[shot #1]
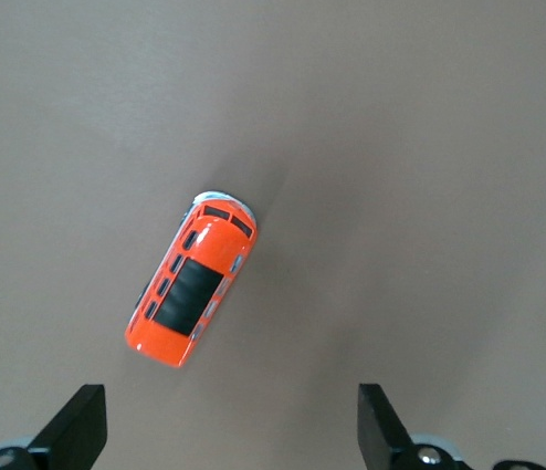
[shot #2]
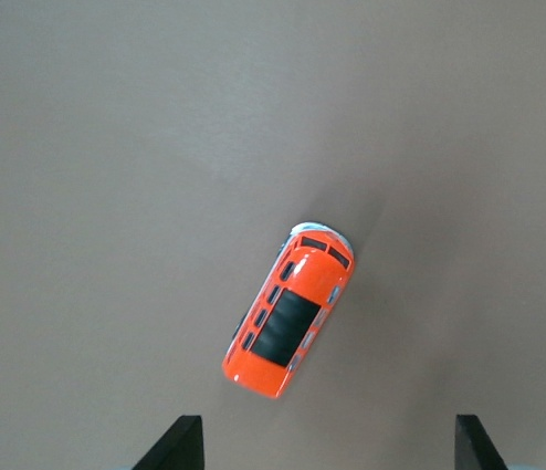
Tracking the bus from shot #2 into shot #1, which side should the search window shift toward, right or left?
left

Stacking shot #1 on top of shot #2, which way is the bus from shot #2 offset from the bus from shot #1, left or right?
right

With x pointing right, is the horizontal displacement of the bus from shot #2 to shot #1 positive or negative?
negative

